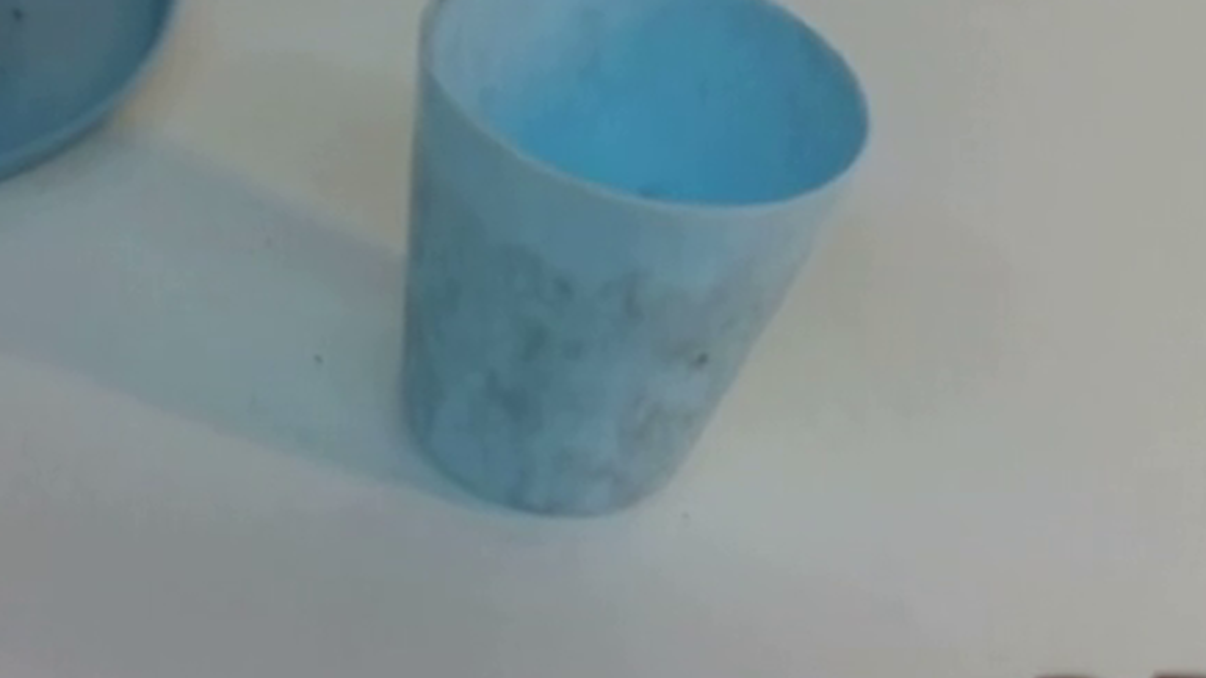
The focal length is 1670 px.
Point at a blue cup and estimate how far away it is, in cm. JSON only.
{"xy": [612, 220], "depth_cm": 26.3}
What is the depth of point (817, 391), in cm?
37.4
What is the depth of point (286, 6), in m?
0.447
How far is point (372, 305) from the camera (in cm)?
36.5
